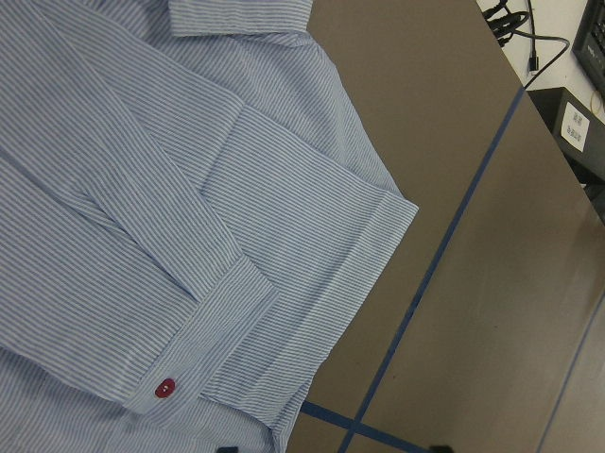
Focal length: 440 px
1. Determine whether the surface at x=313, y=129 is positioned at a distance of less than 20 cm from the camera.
No.
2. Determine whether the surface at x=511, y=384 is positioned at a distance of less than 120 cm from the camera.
Yes.
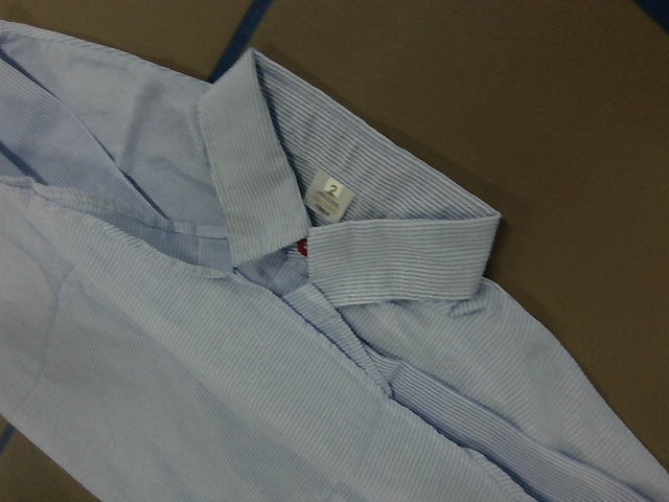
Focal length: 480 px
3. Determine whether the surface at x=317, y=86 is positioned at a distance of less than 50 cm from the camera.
Yes.
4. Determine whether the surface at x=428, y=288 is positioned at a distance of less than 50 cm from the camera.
Yes.
